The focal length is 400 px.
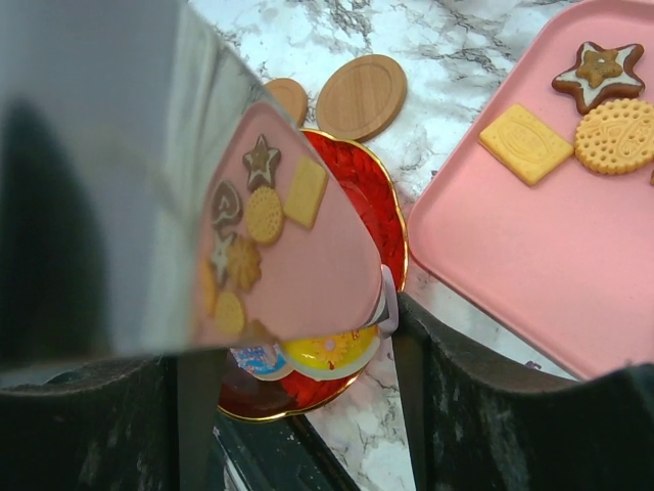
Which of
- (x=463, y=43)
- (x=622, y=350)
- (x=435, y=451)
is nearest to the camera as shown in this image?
(x=435, y=451)

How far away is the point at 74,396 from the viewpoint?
0.055 meters

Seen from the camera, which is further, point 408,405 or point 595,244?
point 595,244

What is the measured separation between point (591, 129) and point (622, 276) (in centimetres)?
9.4

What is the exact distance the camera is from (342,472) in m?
0.285

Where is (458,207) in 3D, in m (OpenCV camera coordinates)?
(0.093, -0.030, 0.291)

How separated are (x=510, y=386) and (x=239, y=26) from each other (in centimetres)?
55.6

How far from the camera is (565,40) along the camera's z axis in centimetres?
28.2

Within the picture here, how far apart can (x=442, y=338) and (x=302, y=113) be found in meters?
0.346

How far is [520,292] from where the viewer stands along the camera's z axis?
0.255 meters

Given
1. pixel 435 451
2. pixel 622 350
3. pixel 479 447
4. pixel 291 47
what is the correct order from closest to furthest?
pixel 479 447, pixel 435 451, pixel 622 350, pixel 291 47

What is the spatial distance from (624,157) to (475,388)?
0.237m

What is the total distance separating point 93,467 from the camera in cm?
6.0

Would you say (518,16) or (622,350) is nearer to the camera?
(622,350)

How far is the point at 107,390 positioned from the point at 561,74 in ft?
1.032

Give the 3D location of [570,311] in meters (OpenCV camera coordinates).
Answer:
(0.144, 0.038, 0.238)

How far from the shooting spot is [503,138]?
0.917ft

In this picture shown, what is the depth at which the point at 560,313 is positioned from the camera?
0.791 ft

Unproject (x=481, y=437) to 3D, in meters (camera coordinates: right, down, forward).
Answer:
(0.026, 0.032, 0.068)

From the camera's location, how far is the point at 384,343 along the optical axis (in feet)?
0.969

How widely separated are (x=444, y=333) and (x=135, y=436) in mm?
70

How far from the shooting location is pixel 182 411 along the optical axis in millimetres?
94

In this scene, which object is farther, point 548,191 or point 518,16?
point 518,16
